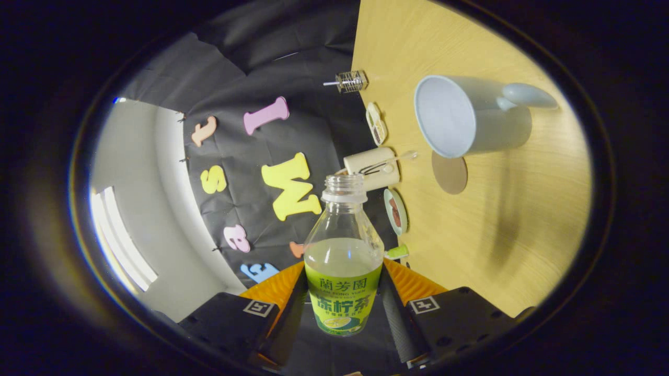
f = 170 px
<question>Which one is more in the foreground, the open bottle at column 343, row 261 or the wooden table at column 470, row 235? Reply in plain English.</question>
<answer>The open bottle is nearer the lens.</answer>
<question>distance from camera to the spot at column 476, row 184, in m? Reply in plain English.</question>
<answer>Roughly 0.198 metres from the viewpoint.</answer>
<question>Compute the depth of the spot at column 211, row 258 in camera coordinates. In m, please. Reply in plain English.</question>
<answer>Looks like 1.095 metres.</answer>
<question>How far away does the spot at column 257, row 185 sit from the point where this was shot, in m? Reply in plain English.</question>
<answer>That's 0.880 metres.</answer>
